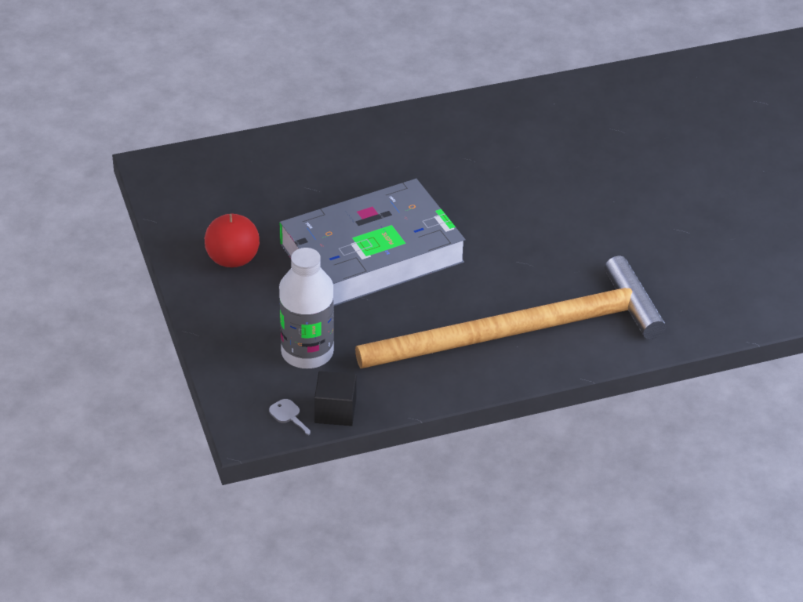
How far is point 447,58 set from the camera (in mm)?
3923

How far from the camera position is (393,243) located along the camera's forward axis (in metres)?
2.227

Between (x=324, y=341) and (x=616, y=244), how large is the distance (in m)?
0.387

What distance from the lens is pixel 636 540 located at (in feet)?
9.977

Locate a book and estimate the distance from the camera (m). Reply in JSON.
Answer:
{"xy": [376, 240], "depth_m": 2.230}

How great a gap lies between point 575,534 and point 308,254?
1.125 metres

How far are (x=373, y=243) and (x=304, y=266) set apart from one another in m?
0.192

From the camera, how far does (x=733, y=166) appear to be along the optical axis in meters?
2.391

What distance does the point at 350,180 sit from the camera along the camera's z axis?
7.736 feet

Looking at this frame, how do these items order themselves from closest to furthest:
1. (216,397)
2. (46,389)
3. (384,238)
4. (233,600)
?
(216,397) < (384,238) < (233,600) < (46,389)

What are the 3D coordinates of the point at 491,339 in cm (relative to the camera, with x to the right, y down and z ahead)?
(9.7, 4.2, 215.8)

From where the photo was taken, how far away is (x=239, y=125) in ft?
12.327

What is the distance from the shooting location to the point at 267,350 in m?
2.149

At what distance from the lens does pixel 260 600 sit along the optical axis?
2.943 meters

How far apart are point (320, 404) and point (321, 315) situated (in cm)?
9.7

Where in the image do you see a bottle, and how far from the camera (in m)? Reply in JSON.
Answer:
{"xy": [307, 311], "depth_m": 2.072}

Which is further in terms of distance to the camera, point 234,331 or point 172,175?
point 172,175

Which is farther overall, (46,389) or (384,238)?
(46,389)

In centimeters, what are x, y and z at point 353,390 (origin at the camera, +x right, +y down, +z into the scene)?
(-5.0, 9.2, 205.4)
